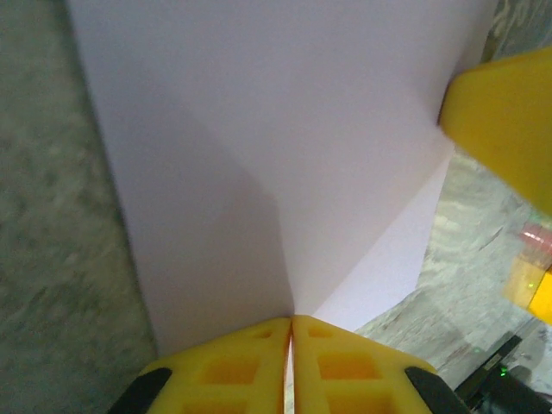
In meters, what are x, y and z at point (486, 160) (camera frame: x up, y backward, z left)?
(0.011, -0.080, -0.049)

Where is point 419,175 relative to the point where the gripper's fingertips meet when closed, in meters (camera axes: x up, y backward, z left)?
(0.045, -0.008, -0.040)

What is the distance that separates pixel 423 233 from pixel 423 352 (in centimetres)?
11.2

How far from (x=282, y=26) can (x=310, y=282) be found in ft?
0.199

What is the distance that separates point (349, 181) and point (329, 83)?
0.082 ft

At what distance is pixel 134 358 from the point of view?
64mm

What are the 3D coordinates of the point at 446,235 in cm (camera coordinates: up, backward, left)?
(-1.1, -13.6, -6.7)

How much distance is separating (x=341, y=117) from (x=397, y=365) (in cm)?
4.9

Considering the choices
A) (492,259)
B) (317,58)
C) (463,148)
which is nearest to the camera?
(317,58)

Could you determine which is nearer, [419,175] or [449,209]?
[419,175]

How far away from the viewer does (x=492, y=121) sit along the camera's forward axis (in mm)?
78

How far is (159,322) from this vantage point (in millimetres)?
64

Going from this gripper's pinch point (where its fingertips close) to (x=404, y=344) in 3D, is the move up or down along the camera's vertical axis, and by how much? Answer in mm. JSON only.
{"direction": "down", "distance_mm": 33}

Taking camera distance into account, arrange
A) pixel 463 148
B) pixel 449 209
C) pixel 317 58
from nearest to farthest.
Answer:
pixel 317 58, pixel 463 148, pixel 449 209

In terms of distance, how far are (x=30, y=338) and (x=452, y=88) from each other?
104mm

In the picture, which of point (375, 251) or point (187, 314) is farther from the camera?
point (375, 251)

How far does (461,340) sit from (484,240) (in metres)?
0.118

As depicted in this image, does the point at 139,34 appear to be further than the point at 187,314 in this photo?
No

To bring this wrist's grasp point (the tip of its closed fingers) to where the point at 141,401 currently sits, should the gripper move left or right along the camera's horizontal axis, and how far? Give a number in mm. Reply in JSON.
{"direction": "left", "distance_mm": 24}

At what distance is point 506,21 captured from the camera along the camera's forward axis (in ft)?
0.304

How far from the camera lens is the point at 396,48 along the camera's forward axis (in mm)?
71

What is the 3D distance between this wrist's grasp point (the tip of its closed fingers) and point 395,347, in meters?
0.090

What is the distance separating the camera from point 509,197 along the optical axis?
6.51 inches

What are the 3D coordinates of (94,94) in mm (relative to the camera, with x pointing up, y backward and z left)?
(14, -42, 23)

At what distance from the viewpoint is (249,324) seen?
0.081 metres

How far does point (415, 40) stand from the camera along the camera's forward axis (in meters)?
0.073

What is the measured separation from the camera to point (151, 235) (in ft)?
0.181
